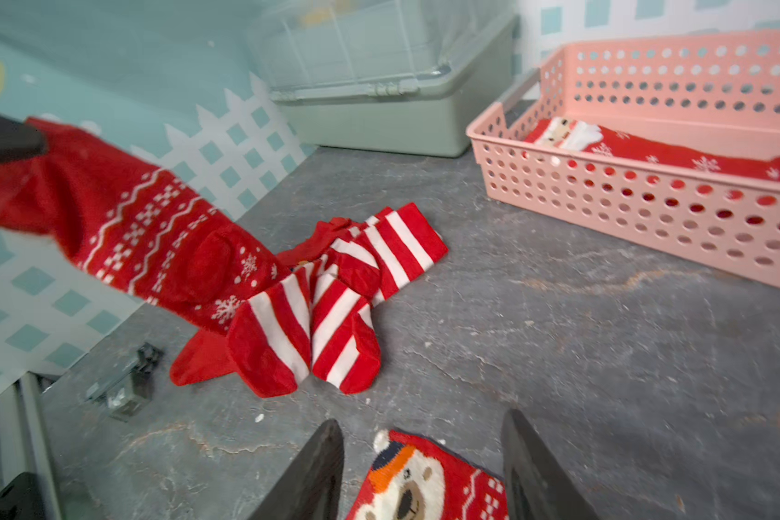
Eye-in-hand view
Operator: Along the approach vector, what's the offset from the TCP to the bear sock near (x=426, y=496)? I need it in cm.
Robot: Around 5.4 centimeters
